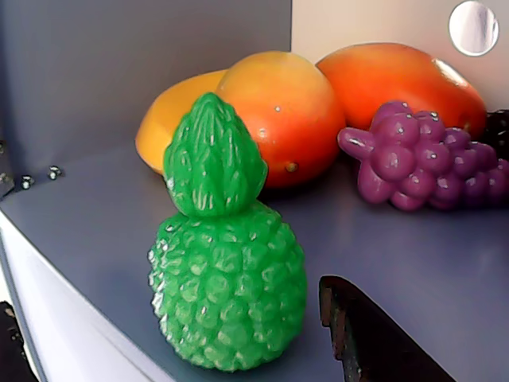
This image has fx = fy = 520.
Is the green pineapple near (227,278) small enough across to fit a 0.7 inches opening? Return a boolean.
False
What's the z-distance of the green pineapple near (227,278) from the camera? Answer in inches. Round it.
5 inches.
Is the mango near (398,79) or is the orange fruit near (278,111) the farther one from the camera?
The mango.
